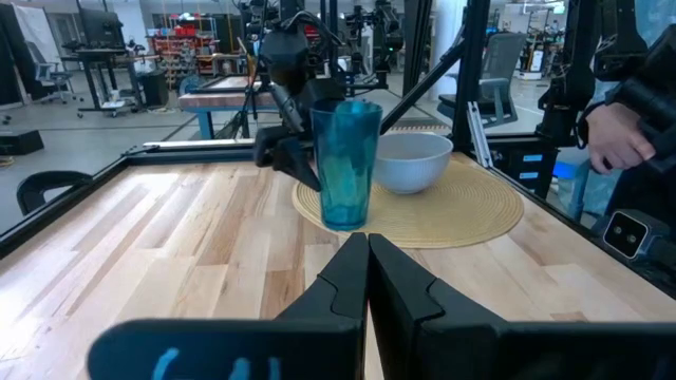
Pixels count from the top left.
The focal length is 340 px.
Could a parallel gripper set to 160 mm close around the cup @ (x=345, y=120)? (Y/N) Y
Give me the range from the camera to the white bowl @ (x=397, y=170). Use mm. Around 525 mm.
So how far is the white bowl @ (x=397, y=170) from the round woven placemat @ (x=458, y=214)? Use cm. Looks like 11.2 cm.
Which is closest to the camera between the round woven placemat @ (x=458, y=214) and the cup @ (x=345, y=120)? The cup is the nearer one.
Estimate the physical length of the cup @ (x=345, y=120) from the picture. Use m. I'd guess 0.173 m.
